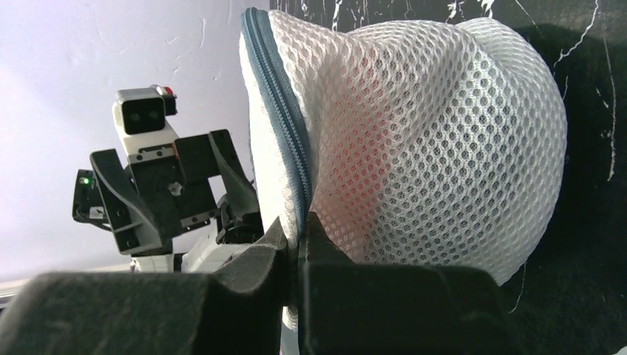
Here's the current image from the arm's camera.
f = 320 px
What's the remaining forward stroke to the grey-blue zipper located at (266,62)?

The grey-blue zipper located at (266,62) is 0.3 inches ahead.

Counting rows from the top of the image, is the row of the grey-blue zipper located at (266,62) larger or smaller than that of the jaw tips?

The row number is smaller for the grey-blue zipper located at (266,62).

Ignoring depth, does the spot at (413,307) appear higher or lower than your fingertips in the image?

The spot at (413,307) is lower in the image.

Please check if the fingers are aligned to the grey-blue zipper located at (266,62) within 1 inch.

No

